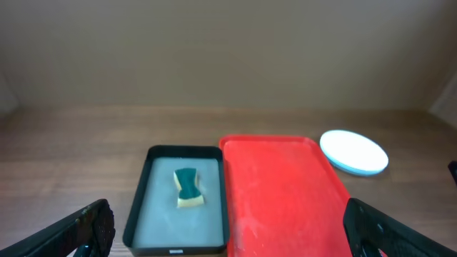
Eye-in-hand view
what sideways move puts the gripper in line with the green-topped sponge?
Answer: left: 8.2cm
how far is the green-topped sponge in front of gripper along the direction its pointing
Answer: ~30.1cm
